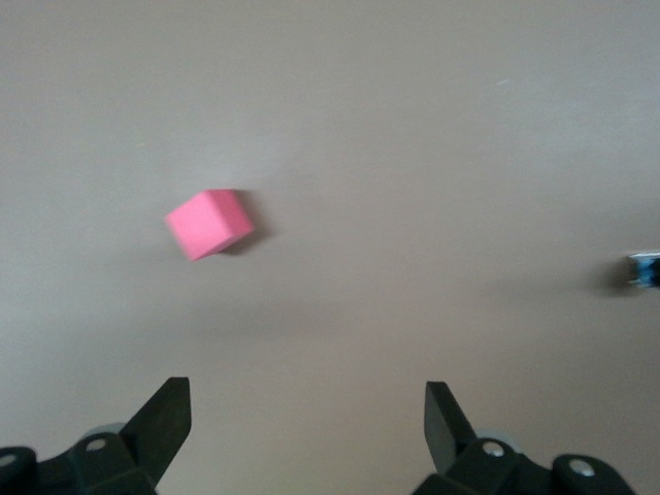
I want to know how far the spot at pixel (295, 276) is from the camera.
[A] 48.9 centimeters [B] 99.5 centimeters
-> [A]
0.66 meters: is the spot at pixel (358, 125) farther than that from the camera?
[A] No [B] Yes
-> [A]
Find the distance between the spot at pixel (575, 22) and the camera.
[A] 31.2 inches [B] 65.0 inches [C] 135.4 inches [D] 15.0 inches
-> [D]
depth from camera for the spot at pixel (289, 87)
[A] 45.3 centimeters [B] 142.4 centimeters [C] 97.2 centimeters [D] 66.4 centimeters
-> [A]
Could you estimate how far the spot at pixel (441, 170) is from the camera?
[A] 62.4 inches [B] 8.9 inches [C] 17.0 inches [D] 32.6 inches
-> [C]
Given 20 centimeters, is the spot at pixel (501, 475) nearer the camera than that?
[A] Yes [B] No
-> [A]
